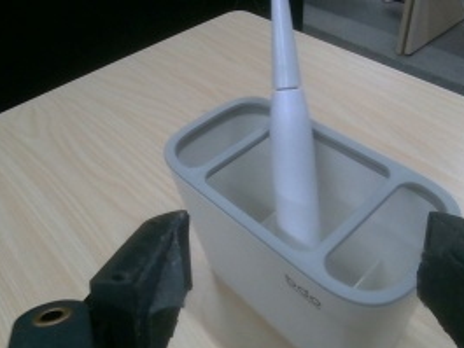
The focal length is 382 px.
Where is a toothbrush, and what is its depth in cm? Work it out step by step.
Location: (291, 165)
Opposite edges: (271, 125), (311, 123)
Span in the image = sqrt((311 - 271)^2 + (125 - 123)^2) = 40 px
Physical span ≈ 2.1 cm
Distance = focal length * physical span / span in the image = 382 * 2.1 / 40 = 20.1 cm
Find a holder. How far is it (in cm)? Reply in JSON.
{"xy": [286, 296], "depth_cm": 18.8}
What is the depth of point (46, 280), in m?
0.29
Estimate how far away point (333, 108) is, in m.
0.41
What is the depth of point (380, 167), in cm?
19.1
